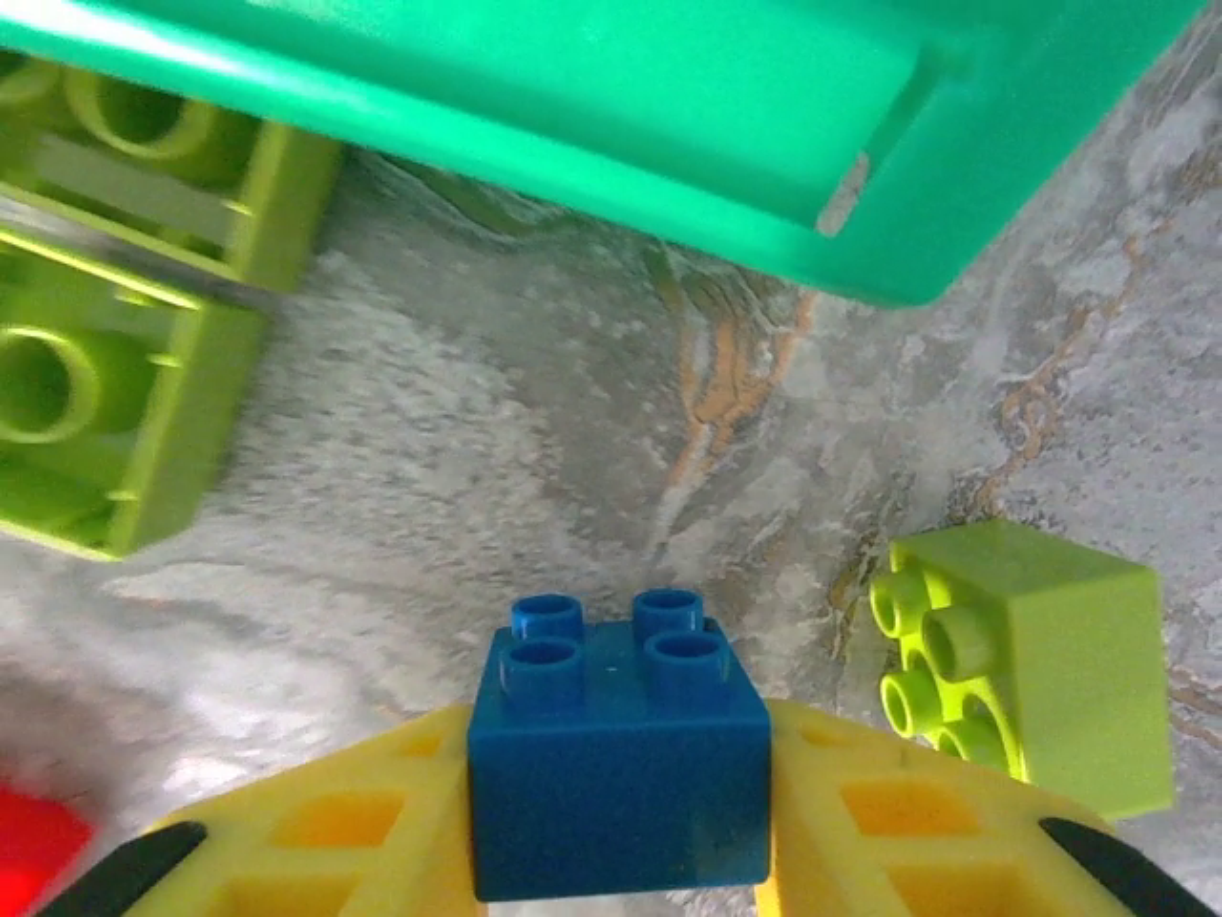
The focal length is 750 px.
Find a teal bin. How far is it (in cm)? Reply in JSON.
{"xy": [707, 125], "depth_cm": 7.1}
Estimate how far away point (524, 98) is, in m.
0.071
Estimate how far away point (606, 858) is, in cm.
7.7
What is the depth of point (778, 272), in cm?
8.3
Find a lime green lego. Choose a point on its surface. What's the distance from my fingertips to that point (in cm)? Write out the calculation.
Where the fingertips would meet: at (622, 741), depth: about 9.3 cm
Lime green lego: at (1028, 631), depth: about 8.7 cm
Forward = object depth - fingertip depth = 8.7 - 9.3 = -0.6 cm
Right of the fingertips: about 4.8 cm
Down from the fingertips: about -1.5 cm
Total distance = sqrt(forward^2 + right^2 + down^2) = sqrt((-0.6)^2 + 4.8^2 + (-1.5)^2) = 5.1 cm
